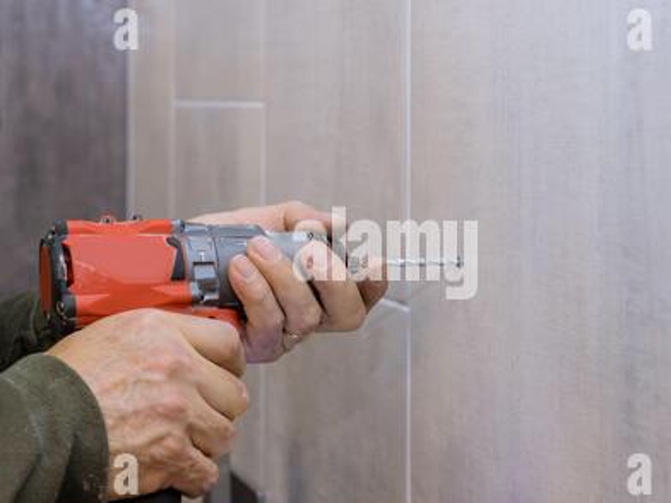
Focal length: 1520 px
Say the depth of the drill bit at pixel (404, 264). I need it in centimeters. The range from the camera to the drill bit at pixel (404, 264) is 93.2 cm.
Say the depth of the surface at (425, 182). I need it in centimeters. The range from the camera to the surface at (425, 182) is 95.8 cm.
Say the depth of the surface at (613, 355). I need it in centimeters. The range from the camera to the surface at (613, 355) is 81.6 cm.
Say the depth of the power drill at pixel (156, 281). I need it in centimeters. The range from the camera to the power drill at pixel (156, 281) is 82.3 cm.
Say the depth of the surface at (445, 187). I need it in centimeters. The range from the camera to the surface at (445, 187) is 93.6 cm.
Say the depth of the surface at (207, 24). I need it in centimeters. The range from the camera to the surface at (207, 24) is 128.4 cm.
